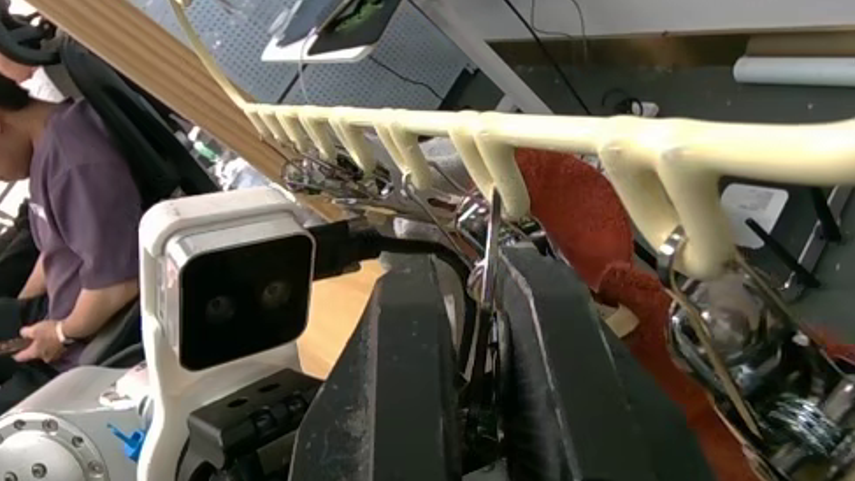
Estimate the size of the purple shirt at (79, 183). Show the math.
Physical size ≈ 32.1 cm
Edge pixels: (64, 105), (100, 287)
Size in the image = √((100 − 64)² + (287 − 105)²) = 186 px
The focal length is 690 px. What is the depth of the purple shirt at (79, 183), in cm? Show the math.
Distance from the camera = focal length × physical size / size in the image = 690 × 32.1 / 186 = 119.1 cm
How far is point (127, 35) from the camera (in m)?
0.48
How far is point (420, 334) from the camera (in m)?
0.07
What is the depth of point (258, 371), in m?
0.22
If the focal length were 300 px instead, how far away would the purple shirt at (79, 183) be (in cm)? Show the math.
Distance from the camera = focal length × physical size / size in the image = 300 × 32.1 / 186 = 51.8 cm
